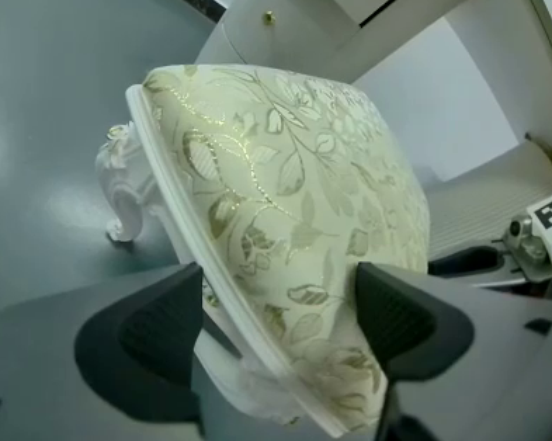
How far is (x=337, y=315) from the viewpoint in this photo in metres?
0.089

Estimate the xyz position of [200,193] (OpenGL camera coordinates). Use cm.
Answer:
(-2.9, 1.0, -7.8)

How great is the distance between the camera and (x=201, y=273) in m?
0.084

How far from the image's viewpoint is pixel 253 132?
87mm

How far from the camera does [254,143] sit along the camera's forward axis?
86 mm

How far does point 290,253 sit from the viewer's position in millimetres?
83

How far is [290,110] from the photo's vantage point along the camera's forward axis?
0.321 ft

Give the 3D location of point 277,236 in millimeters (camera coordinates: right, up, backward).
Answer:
(1, -6, -82)

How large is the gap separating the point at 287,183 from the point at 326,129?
4.6cm

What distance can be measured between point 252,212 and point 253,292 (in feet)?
0.103

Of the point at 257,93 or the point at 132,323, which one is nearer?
the point at 132,323

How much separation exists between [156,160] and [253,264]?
0.188ft

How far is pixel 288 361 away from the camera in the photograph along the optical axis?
0.086 m

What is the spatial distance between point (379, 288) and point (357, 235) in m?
0.036

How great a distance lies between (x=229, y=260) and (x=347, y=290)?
5.2 cm

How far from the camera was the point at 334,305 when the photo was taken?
0.088 meters

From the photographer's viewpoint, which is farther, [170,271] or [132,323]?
[170,271]

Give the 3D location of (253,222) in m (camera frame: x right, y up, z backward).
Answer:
(-0.008, -0.001, -0.079)

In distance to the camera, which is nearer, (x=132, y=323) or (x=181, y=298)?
(x=132, y=323)

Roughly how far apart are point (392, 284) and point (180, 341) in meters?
0.079

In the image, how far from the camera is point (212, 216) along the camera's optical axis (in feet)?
0.261
